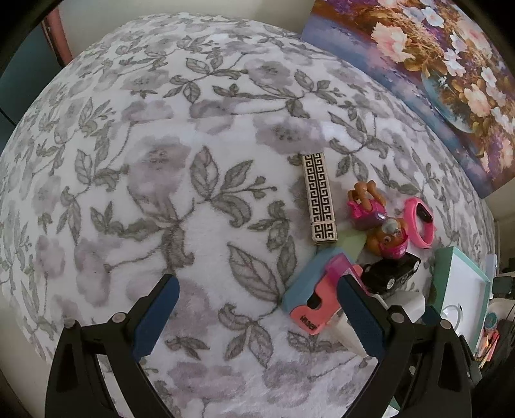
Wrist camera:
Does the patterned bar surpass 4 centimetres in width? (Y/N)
N

